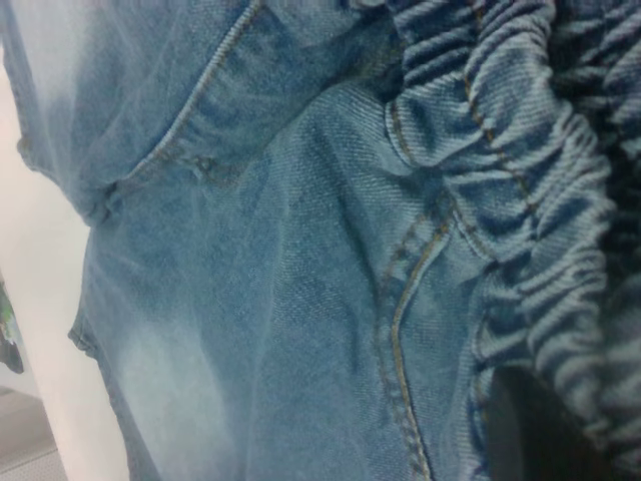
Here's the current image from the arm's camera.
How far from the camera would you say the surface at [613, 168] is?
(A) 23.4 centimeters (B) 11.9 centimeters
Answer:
(B) 11.9 centimeters
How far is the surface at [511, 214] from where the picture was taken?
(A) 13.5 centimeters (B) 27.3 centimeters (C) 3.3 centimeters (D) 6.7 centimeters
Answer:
(A) 13.5 centimeters
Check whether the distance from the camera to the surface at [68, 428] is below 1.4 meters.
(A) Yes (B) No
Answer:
(A) Yes
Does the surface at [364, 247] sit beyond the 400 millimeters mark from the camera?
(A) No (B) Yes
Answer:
(A) No
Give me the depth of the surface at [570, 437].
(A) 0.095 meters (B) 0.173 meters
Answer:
(A) 0.095 meters
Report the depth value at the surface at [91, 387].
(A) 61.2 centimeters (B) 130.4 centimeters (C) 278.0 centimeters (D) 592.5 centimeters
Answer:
(A) 61.2 centimeters
